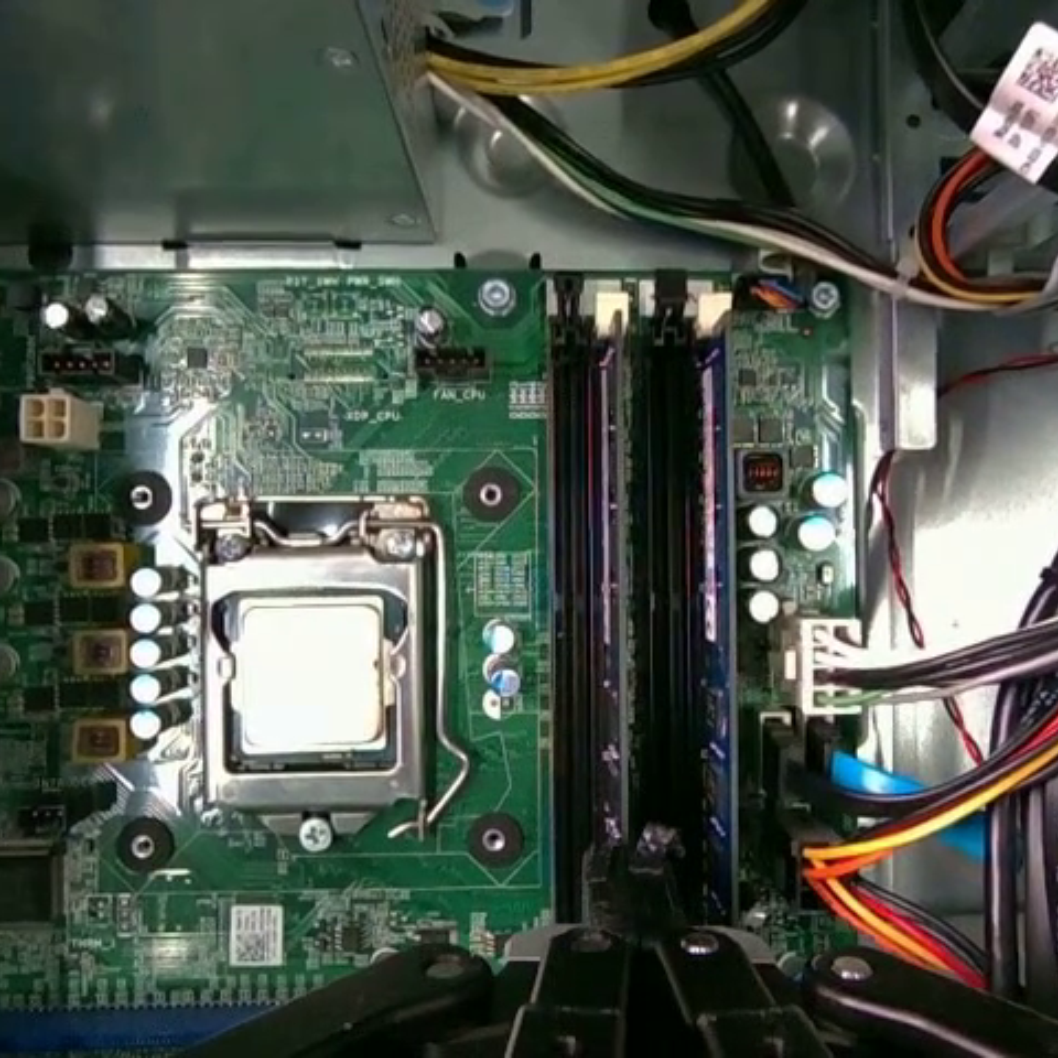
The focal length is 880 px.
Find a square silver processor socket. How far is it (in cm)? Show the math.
Pixel: (314, 693)
Opposite edges: (311, 596), (311, 752)
Span in pixels = 752 - 596 = 156 px
Physical span ≈ 3.3 cm
Distance from the camera = focal length * physical span / span in pixels = 880 * 3.3 / 156 = 18.6 cm
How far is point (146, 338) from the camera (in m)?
0.189
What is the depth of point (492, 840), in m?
0.190
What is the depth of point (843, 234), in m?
0.205
